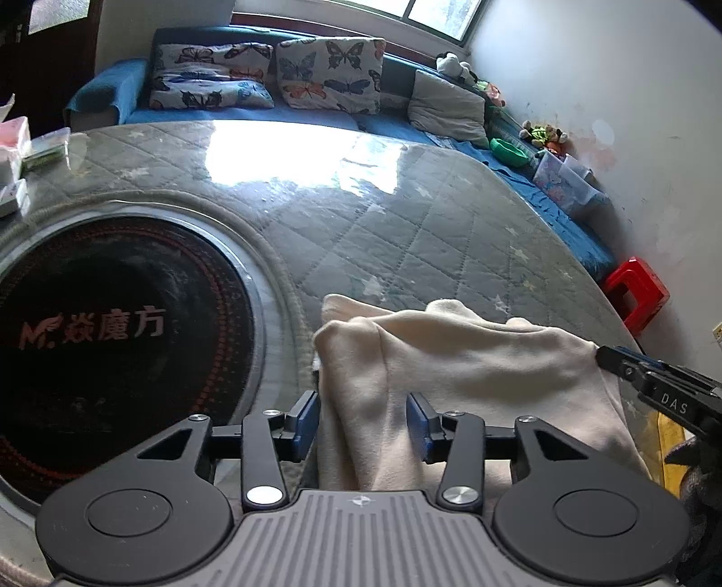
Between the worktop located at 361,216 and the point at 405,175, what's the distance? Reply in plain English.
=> 15.0 cm
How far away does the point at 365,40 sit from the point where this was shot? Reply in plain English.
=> 140.8 cm or so.
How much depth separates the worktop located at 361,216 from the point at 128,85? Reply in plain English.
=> The gap is 51.3 cm.
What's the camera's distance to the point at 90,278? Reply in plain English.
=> Maybe 17.7 cm.
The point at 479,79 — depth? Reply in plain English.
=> It's roughly 205.5 cm from the lens.
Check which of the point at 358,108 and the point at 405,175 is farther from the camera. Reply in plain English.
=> The point at 358,108 lies farther out.
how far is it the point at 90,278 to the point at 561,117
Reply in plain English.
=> Straight line: 261.5 cm.
